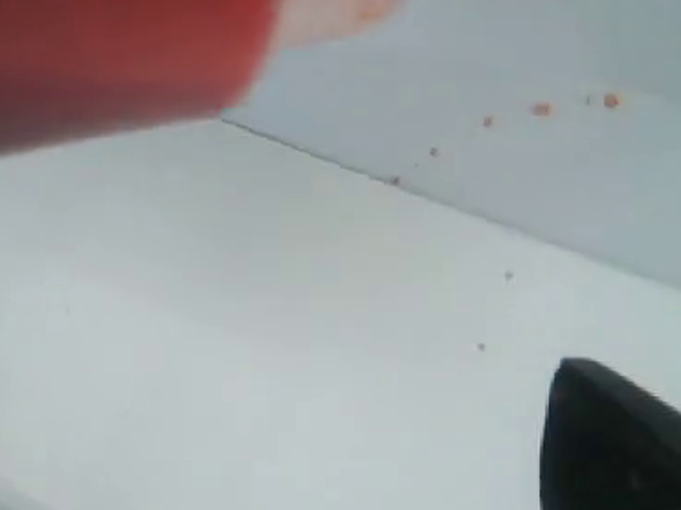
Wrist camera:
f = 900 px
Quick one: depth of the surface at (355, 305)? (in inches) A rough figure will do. 17 inches.
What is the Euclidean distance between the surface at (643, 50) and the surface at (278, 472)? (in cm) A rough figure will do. 23 centimeters.
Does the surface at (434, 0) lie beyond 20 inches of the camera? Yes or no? No.
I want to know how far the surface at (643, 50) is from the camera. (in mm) 387 millimeters.
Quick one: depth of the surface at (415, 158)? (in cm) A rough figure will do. 47 centimeters.
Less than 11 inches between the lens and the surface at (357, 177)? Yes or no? No.
